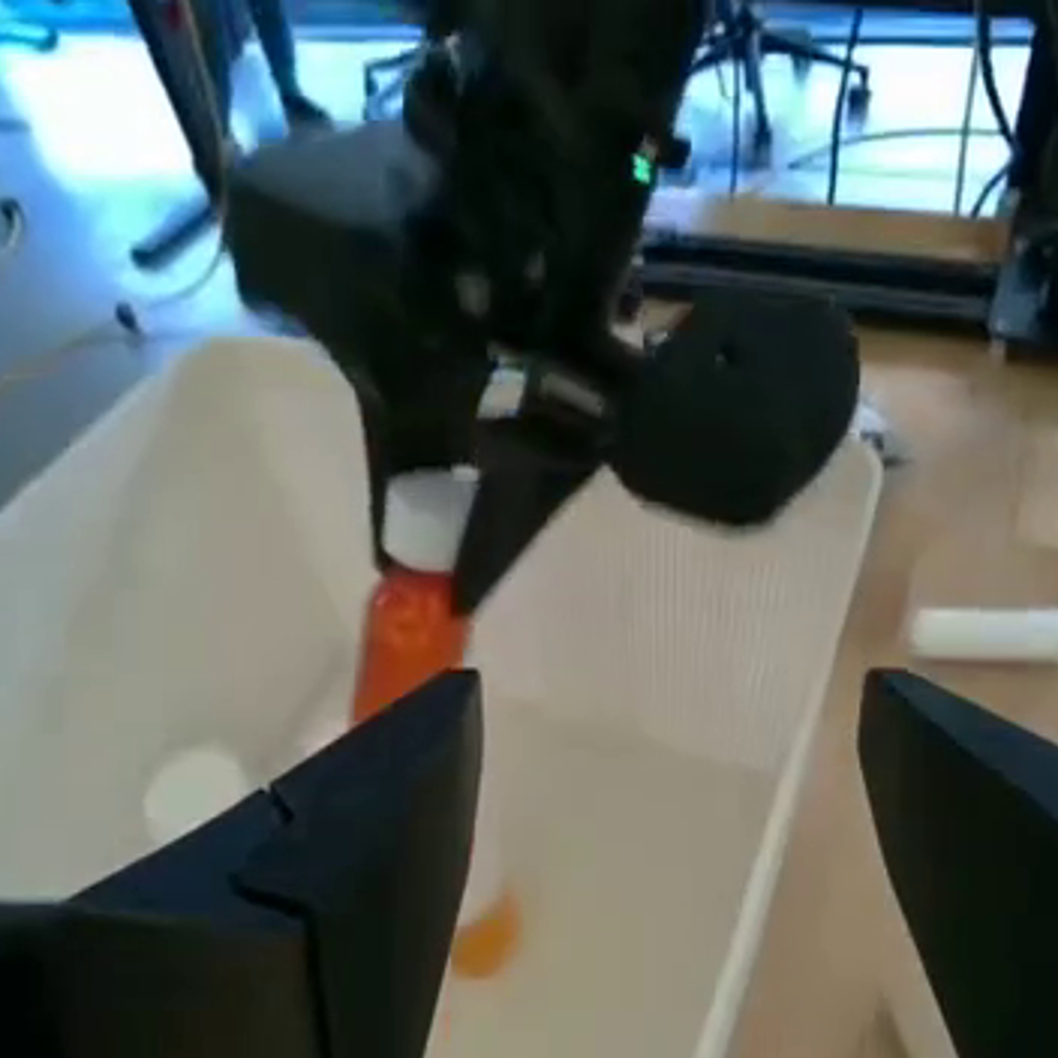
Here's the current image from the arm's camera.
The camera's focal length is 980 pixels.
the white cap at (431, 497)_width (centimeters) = 2.5
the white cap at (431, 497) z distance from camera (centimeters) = 28.5
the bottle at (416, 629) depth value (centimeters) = 30.4
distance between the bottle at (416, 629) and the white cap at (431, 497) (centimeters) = 4.5
